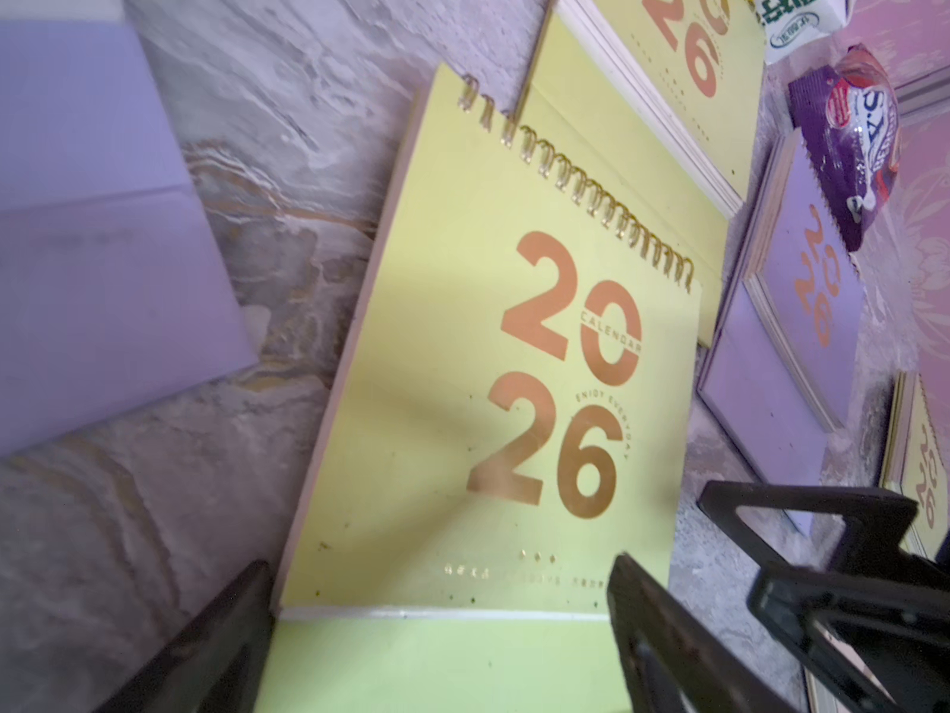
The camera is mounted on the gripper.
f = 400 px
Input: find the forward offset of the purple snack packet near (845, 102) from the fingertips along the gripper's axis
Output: 27.3 cm.
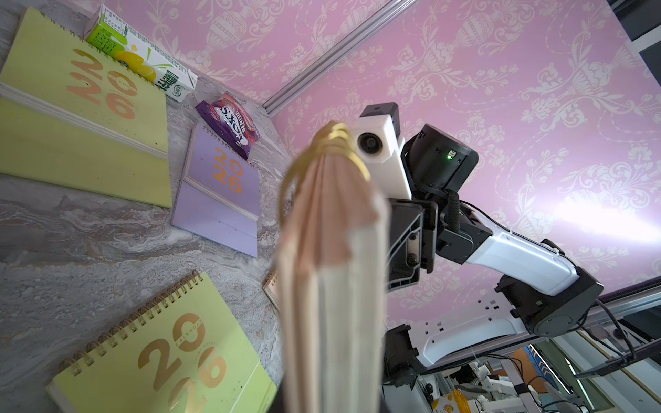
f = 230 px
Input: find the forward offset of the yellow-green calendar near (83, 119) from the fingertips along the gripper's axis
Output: 21.0 cm.
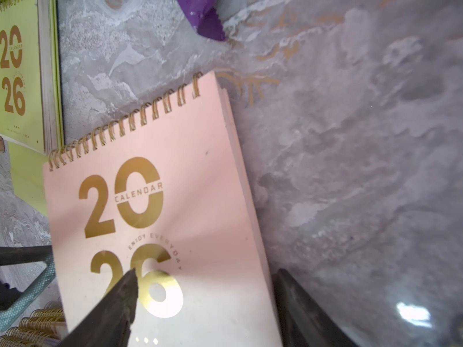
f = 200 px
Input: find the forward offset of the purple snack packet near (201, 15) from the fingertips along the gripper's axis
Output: 3.7 cm.
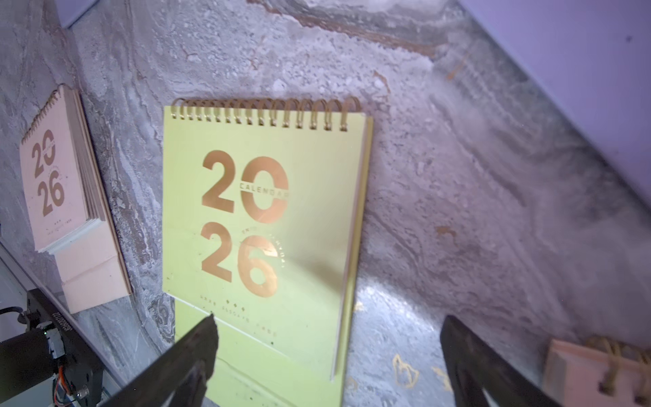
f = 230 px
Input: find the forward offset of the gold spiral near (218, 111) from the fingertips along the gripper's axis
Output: 8.8 cm.
